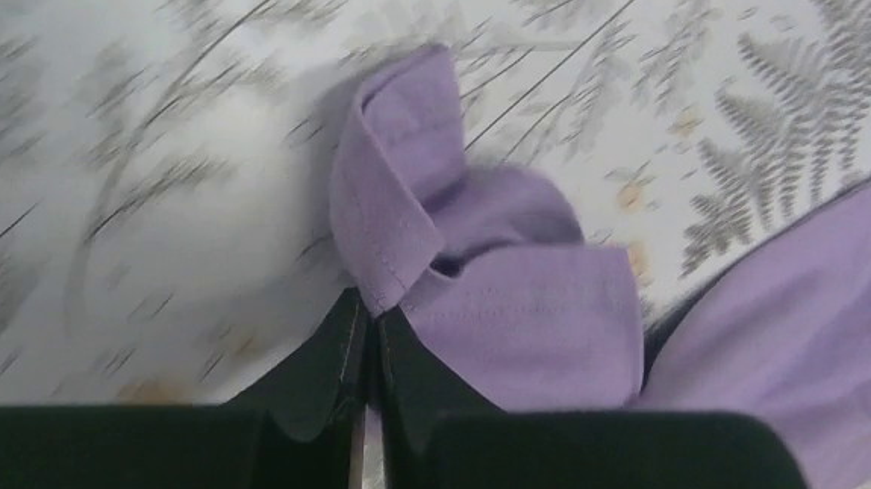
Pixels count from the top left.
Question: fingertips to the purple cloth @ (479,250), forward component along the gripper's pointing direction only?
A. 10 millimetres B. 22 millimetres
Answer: B

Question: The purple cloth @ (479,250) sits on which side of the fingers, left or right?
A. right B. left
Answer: A

